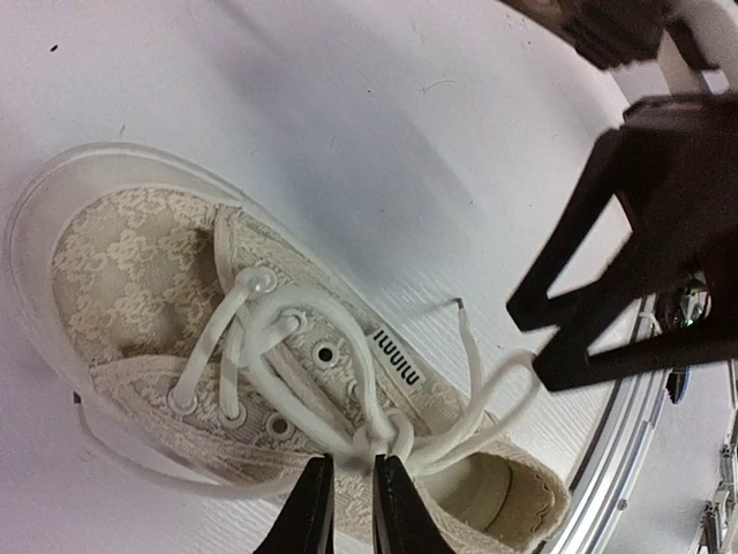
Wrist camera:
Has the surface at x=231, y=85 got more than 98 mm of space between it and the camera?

yes

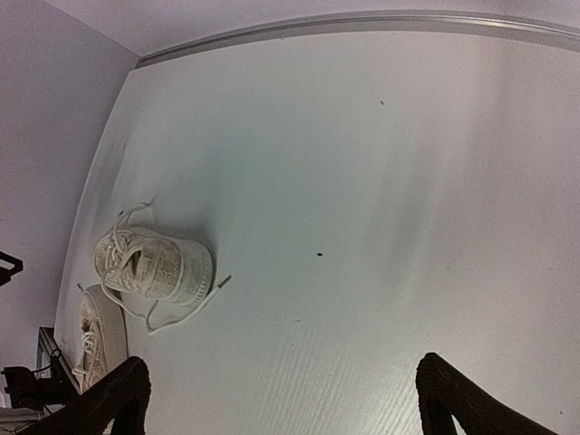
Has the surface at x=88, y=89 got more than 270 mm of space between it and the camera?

yes

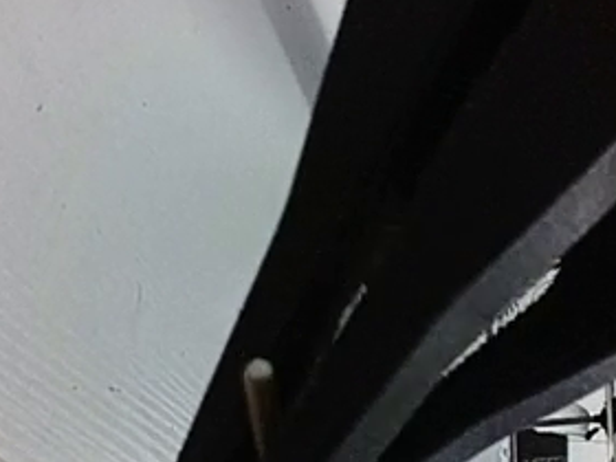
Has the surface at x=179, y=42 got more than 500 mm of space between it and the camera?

no

